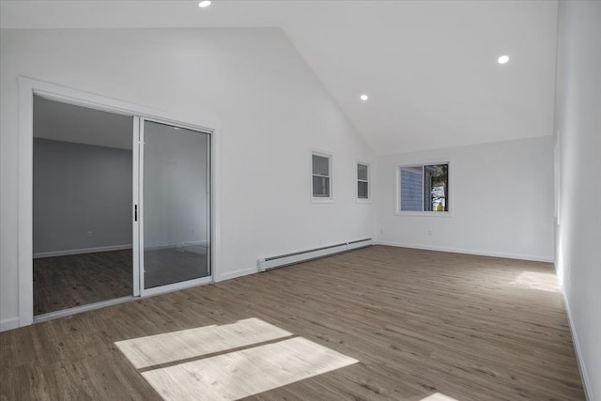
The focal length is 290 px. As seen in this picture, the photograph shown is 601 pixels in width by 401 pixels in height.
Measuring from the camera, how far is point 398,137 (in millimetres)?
7195

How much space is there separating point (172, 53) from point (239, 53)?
1.19 meters

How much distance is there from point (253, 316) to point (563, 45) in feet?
14.3

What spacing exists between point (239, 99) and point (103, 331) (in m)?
3.57

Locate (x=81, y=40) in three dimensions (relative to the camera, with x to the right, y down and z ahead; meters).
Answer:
(-2.32, -1.69, 3.02)

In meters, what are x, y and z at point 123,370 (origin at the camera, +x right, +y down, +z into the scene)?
(-1.23, 1.18, 1.99)

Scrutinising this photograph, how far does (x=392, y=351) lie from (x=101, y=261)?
576 centimetres

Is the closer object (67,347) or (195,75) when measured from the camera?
(67,347)

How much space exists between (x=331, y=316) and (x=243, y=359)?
1.08 meters

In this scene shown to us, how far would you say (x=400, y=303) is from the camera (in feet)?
10.8

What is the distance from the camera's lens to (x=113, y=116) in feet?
18.0

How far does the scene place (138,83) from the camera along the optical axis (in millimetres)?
3449

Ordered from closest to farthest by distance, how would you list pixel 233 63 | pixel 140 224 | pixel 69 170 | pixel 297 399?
pixel 297 399 < pixel 140 224 < pixel 233 63 < pixel 69 170

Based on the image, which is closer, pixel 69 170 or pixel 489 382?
pixel 489 382

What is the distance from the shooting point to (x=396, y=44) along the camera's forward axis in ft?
16.2

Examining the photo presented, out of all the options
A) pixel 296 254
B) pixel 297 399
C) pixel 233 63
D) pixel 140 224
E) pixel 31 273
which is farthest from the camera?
pixel 296 254

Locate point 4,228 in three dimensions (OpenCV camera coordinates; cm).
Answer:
(-269, 26, 259)

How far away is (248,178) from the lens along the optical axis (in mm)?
4691

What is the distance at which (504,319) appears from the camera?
282cm

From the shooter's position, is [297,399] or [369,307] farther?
[369,307]

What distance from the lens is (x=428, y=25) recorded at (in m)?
4.43

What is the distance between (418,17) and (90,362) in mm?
5647

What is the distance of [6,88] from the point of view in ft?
8.52
